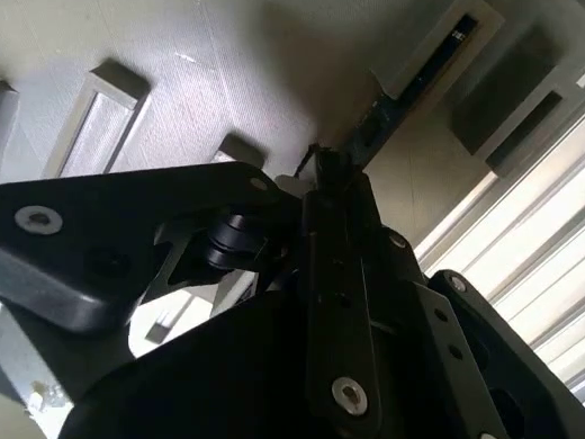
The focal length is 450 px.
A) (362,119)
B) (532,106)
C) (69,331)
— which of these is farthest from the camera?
(362,119)

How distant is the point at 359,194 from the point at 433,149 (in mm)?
45

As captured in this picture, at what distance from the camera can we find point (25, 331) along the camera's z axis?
66mm

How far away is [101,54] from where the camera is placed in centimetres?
14.7

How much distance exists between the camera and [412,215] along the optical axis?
174 mm

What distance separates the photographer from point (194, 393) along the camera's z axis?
0.208 ft

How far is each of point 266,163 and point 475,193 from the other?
8.5cm

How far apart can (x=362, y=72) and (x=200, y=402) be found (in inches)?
4.64

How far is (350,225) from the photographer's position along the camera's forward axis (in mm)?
119

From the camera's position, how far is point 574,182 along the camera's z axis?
6.75 inches

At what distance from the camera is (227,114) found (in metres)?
0.156

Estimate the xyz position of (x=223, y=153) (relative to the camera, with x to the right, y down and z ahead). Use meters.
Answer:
(-0.024, -0.023, 0.157)

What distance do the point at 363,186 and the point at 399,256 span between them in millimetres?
32

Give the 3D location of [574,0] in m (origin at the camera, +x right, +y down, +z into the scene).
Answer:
(0.089, -0.069, 0.132)

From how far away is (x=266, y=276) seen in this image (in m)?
0.112

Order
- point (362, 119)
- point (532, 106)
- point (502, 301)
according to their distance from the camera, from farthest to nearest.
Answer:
point (502, 301) > point (362, 119) > point (532, 106)

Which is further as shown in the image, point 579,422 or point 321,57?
point 321,57

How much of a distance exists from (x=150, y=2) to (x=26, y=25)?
1.64 inches

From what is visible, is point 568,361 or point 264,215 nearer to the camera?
point 264,215

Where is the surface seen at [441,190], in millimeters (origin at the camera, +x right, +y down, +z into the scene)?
(57, -11, 167)

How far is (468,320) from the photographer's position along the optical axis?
4.06 inches

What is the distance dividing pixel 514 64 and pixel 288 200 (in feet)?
0.302

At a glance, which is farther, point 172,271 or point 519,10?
point 519,10
